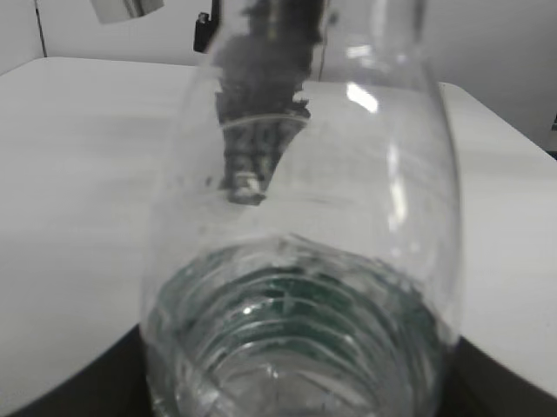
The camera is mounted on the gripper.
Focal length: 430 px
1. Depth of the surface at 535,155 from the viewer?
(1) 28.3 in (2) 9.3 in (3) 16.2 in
(3)
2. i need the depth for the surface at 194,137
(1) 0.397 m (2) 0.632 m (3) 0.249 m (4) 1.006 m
(1)
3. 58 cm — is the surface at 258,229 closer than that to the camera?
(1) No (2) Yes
(2)
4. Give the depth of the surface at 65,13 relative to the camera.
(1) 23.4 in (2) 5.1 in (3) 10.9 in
(1)
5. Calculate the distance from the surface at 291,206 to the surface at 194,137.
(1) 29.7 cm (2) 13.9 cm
(2)
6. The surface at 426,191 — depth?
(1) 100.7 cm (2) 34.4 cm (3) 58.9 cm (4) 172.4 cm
(2)
